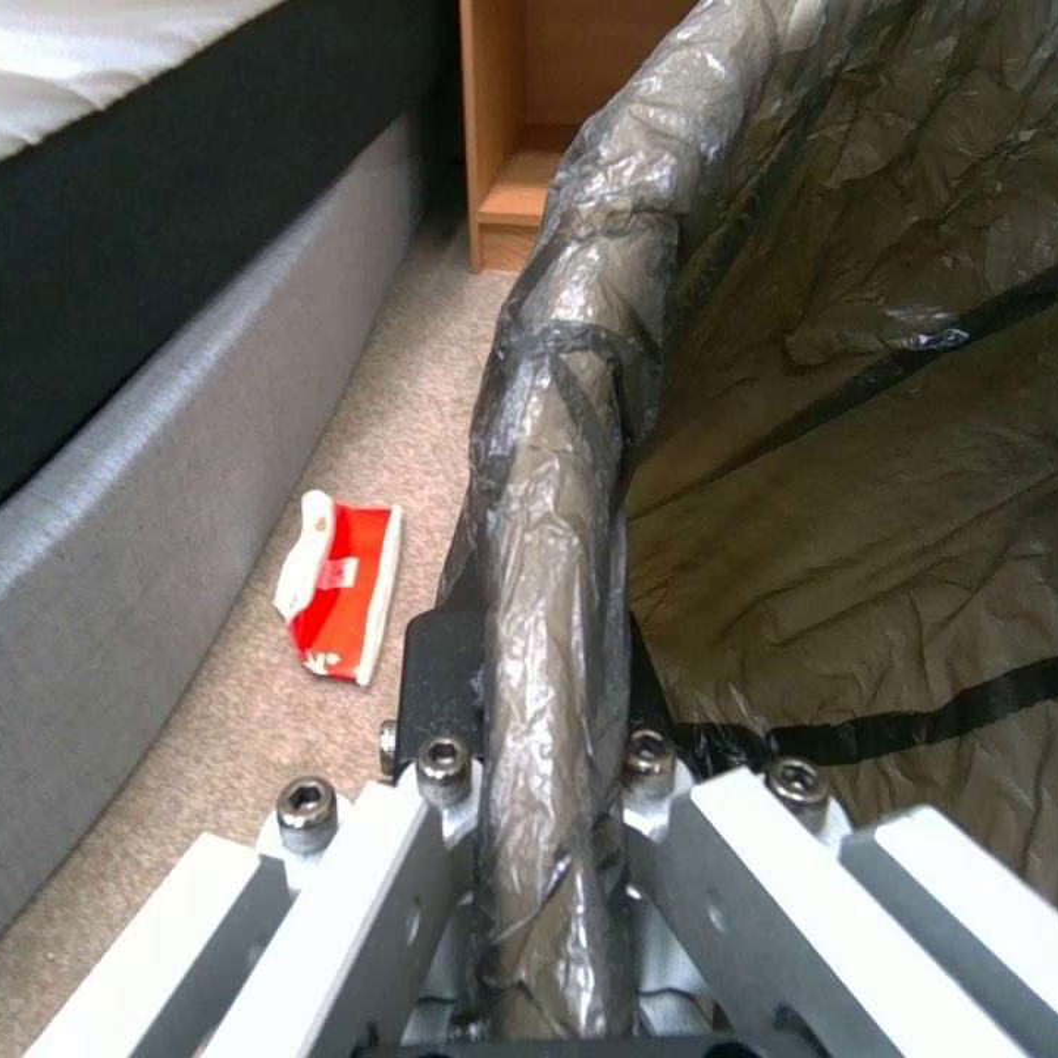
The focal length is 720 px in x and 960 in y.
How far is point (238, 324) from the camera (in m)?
0.593
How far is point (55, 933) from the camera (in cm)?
47.5
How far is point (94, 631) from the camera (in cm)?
47.8
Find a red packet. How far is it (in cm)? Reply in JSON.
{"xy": [338, 567], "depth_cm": 63.9}
